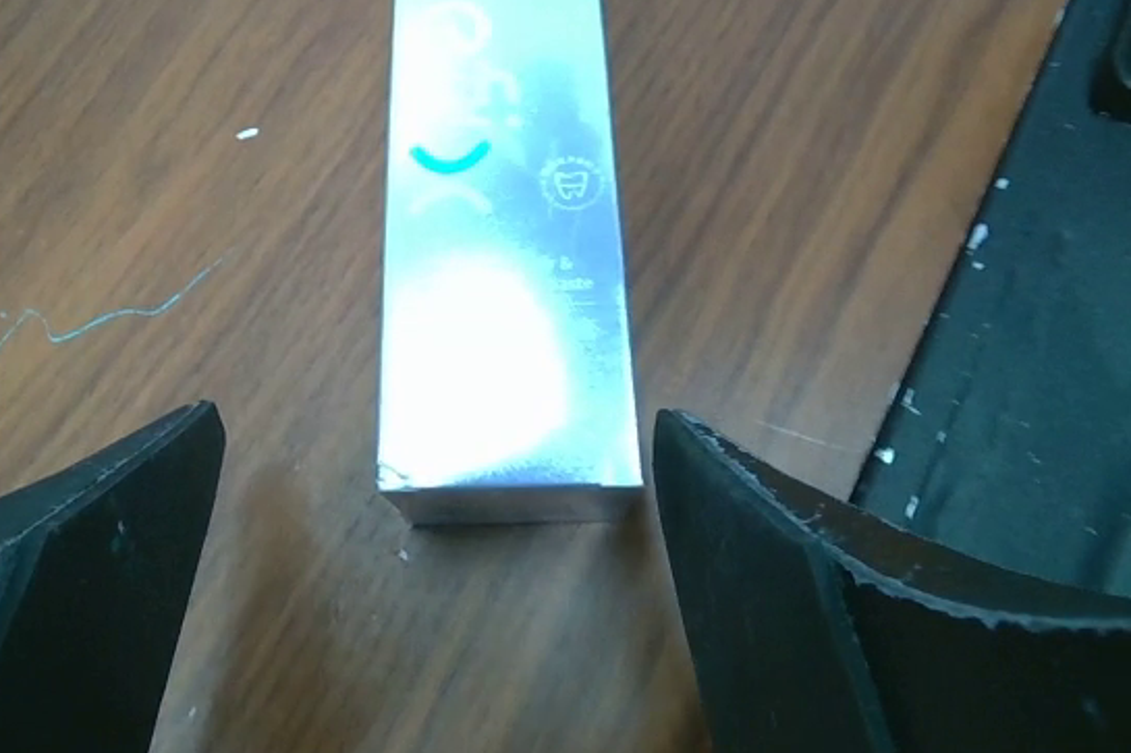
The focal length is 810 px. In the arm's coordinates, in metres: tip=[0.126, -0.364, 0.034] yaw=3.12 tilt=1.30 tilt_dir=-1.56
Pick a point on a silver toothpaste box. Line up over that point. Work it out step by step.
Silver toothpaste box: at (505, 368)
Where the gripper would land: (435, 436)
Error right in the image ≈ 0.014 m
Error up in the image ≈ 0.005 m
Image right, in the arm's axes = (cos(yaw), sin(yaw)) = (cos(3.12), sin(3.12)) = (-1.000, 0.022)
Image up, in the arm's axes = (-sin(yaw), cos(yaw)) = (-0.022, -1.000)
Move = error right · image right + error up · image up = 0.014 · (-1.000, 0.022) + 0.005 · (-0.022, -1.000) = (-0.014, -0.005) m
Target = tip + move = (0.126, -0.364) + (-0.014, -0.005) = (0.112, -0.369) m
Distance to move = √((-0.014)² + (-0.005)²) = 0.015 m
Already lined up (within 0.02 m)? 0.015 < 0.02, so yes
